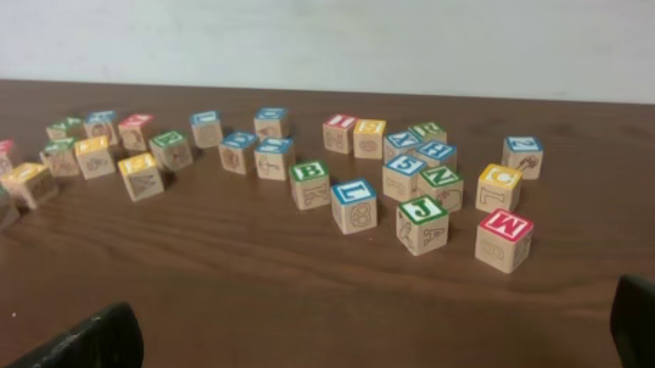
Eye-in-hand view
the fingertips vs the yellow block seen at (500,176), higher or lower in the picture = lower
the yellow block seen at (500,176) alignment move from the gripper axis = 0.116 m right; 0.104 m down
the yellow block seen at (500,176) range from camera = 0.393 m
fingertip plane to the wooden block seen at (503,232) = 0.210 m
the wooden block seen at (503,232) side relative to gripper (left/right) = right
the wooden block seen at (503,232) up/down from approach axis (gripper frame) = 0.113 m down
